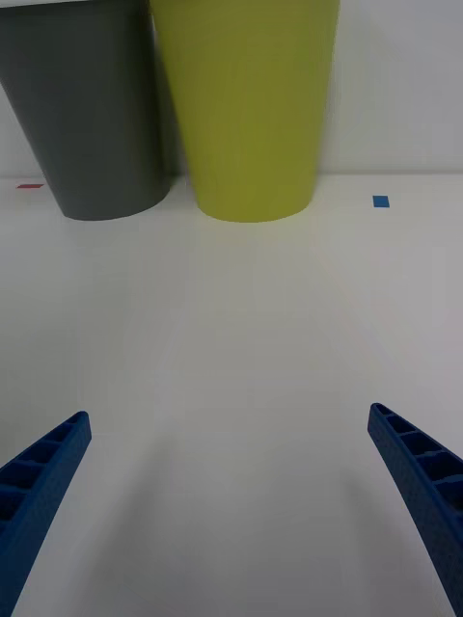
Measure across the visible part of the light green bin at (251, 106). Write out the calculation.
Real size ≈ 16.5 cm
Opposite edges: (175, 111), (325, 111)
Apparent size = 325 - 175 = 150 px
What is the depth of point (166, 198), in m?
0.571
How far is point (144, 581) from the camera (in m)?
0.190
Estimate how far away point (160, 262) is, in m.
0.425
